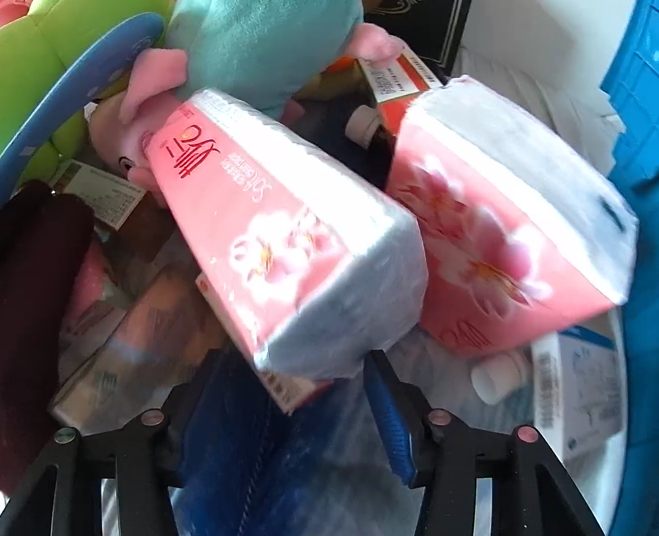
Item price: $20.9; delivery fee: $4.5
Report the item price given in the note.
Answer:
The item price is $20.9.
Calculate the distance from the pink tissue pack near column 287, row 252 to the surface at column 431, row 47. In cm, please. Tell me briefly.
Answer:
It's about 31.2cm.
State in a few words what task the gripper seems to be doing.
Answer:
Picking items from a cluttered bin
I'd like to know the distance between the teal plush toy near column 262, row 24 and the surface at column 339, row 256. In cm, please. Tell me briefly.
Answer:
My estimate is 10.4cm.
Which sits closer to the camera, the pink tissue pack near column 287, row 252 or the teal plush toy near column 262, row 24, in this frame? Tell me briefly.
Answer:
The pink tissue pack is closer to the camera.
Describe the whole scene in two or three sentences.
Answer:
A black two-fingered gripper reaches into a crowded container with a blue side. Two pink and white packs printed with flowers lie near the middle, surrounded by plush toys, small boxes and plastic-wrapped items.
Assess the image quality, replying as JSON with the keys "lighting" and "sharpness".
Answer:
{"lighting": "bright, with some glare on shiny plastic", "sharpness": "slightly soft"}
